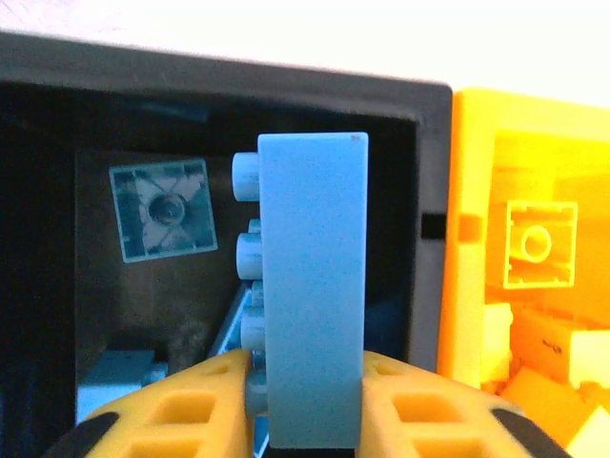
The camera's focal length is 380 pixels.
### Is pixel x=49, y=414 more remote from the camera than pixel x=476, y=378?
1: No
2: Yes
2

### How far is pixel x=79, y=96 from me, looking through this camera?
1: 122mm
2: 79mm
2

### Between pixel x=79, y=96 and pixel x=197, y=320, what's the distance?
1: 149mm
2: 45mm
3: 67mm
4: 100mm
4

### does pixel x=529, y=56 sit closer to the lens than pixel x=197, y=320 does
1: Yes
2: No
2

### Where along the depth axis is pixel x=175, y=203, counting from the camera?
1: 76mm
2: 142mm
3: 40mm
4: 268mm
2

